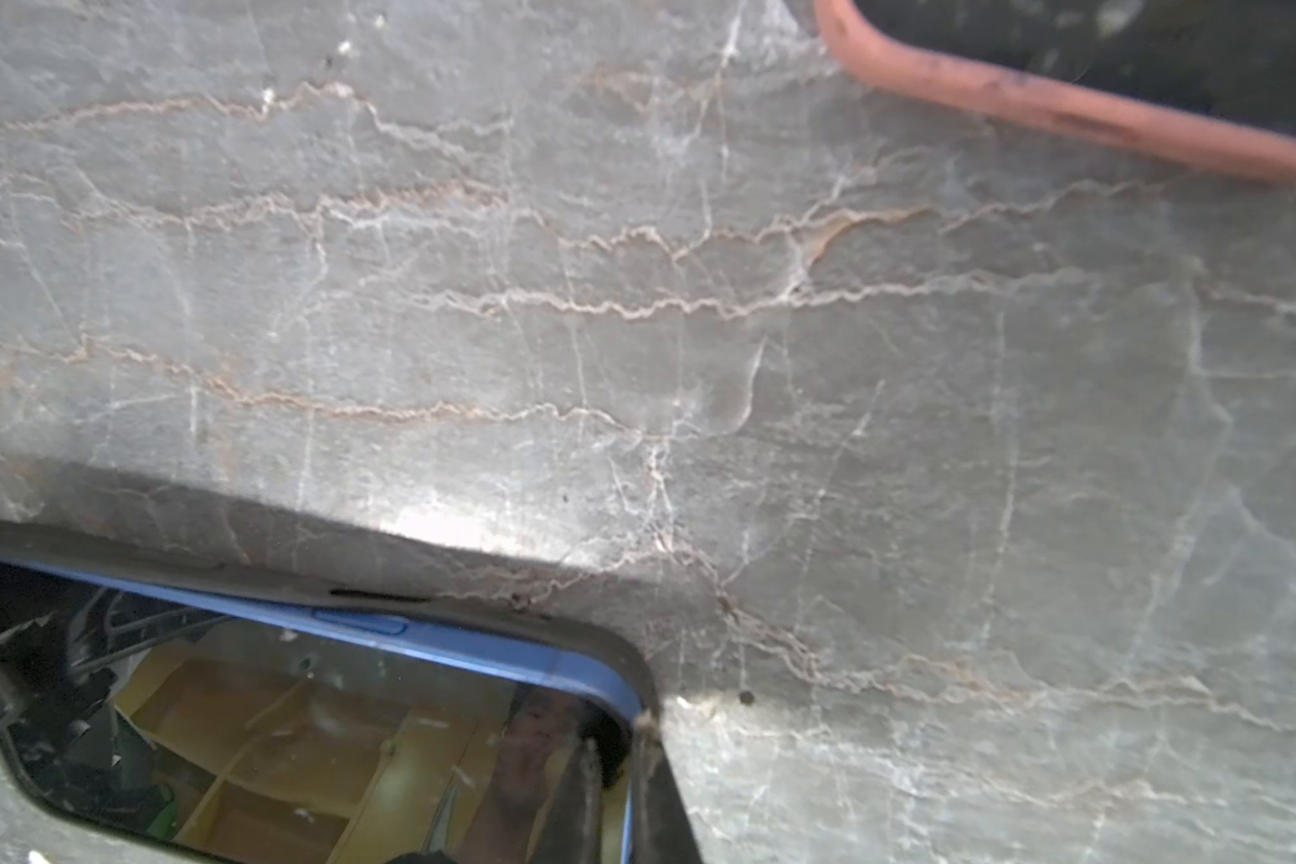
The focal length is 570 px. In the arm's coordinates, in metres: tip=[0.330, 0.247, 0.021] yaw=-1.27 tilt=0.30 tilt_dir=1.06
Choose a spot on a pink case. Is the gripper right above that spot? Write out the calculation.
Pink case: at (1051, 96)
Going straight down, the gripper lands at: (614, 749)
Offset right in the picture ≈ 0.052 m
Offset up in the picture ≈ 0.094 m
Picture right, in the arm's axes = (cos(yaw), sin(yaw)) = (cos(-1.27), sin(-1.27)) = (0.296, -0.955)
Picture up, in the arm's axes = (-sin(yaw), cos(yaw)) = (0.955, 0.296)
Move = offset right × picture right + offset up × picture up = 0.052 × (0.296, -0.955) + 0.094 × (0.955, 0.296) = (0.105, -0.022) m
Target = tip + move = (0.330, 0.247) + (0.105, -0.022) = (0.435, 0.225) m
Distance to move = √(0.105² + (-0.022)²) = 0.107 m
Lined up (within 0.02 m)? 0.107 ≥ 0.02, so no
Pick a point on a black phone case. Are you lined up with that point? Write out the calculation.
Black phone case: at (162, 559)
Going straight down, the gripper lands at: (614, 749)
Offset right in the picture ≈ -0.097 m
Offset up in the picture ≈ 0.023 m
Picture right, in the arm's axes = (cos(yaw), sin(yaw)) = (cos(-1.27), sin(-1.27)) = (0.296, -0.955)
Picture up, in the arm's axes = (-sin(yaw), cos(yaw)) = (0.955, 0.296)
Move = offset right × picture right + offset up × picture up = -0.097 × (0.296, -0.955) + 0.023 × (0.955, 0.296) = (-0.007, 0.099) m
Target = tip + move = (0.330, 0.247) + (-0.007, 0.099) = (0.323, 0.346) m
Distance to move = √((-0.007)² + 0.099²) = 0.099 m
Lined up (within 0.02 m)? 0.099 ≥ 0.02, so no
